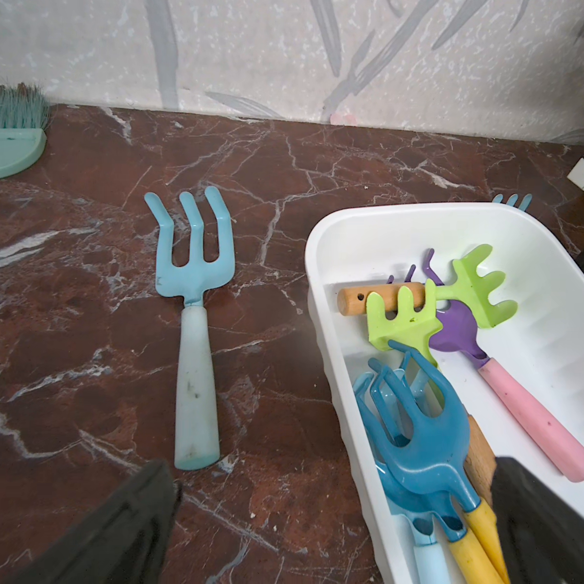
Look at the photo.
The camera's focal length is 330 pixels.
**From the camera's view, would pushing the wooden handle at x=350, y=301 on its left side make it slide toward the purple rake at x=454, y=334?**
yes

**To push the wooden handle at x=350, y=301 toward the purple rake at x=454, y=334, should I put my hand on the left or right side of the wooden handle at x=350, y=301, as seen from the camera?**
left

